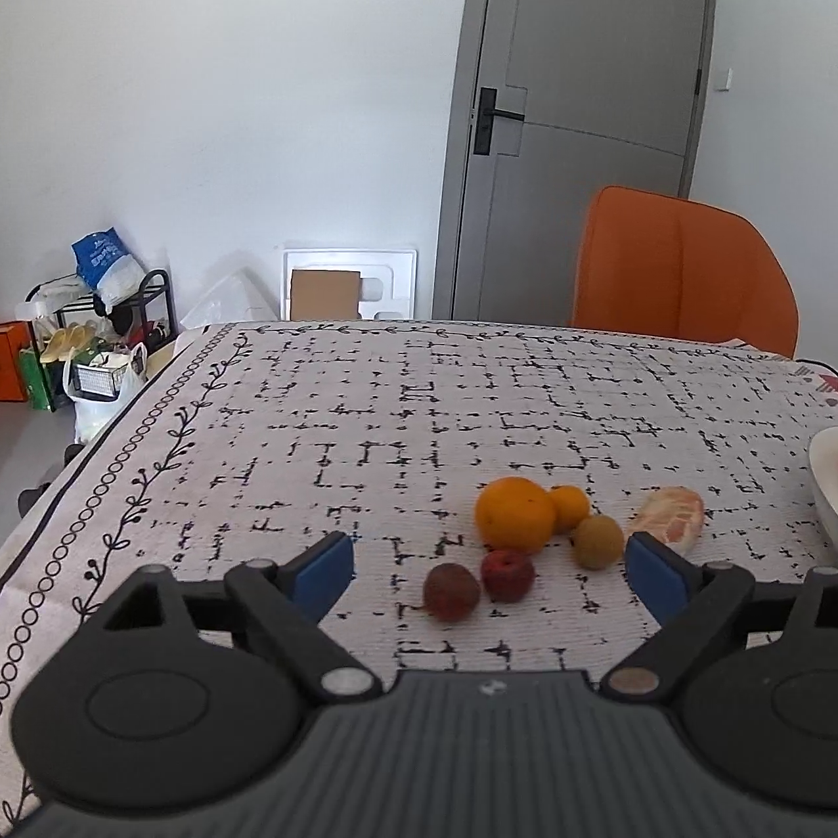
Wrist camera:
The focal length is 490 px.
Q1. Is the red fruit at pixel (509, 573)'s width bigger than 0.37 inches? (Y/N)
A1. Y

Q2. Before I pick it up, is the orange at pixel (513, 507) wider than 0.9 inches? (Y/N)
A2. Y

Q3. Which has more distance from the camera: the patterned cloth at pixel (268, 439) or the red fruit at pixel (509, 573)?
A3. patterned cloth

